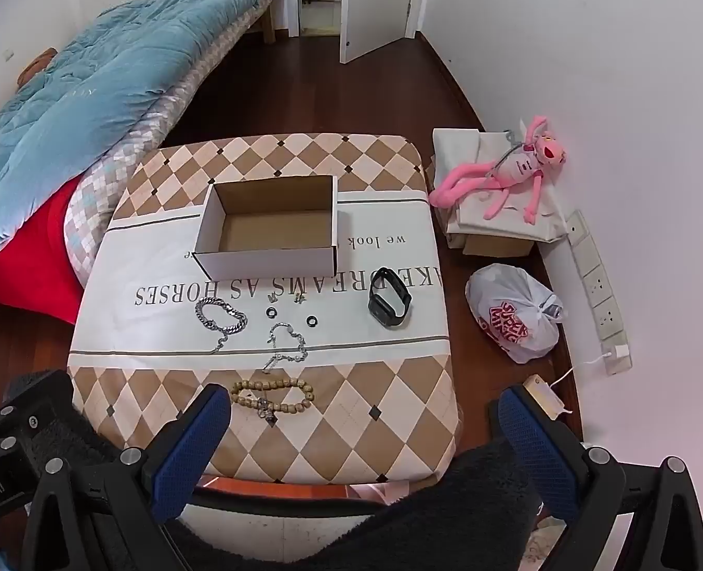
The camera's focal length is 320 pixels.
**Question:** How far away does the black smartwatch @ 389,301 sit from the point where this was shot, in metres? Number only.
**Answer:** 0.415

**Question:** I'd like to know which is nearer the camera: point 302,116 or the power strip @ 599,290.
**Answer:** power strip @ 599,290

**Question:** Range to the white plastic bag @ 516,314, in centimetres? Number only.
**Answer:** 69.8

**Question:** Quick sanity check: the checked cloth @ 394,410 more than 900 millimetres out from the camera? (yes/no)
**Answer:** no

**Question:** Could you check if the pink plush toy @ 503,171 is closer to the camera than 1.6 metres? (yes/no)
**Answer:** yes

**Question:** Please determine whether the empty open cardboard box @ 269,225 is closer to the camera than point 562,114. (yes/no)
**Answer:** yes

